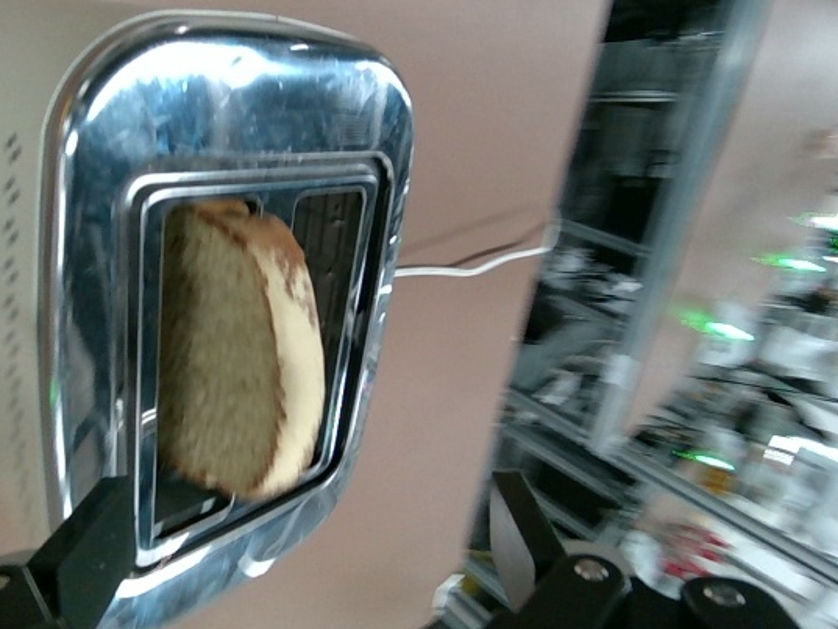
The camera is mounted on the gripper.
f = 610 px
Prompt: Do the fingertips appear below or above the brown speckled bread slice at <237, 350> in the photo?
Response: Below.

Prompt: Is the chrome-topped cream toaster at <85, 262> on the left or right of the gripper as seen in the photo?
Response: Left.

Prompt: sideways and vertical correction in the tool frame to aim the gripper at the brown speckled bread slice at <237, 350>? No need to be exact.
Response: Left by 1 in and up by 1 in.

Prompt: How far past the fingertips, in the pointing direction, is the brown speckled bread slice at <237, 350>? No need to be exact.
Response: 2 in.

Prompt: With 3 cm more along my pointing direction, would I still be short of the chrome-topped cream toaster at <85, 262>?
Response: No.

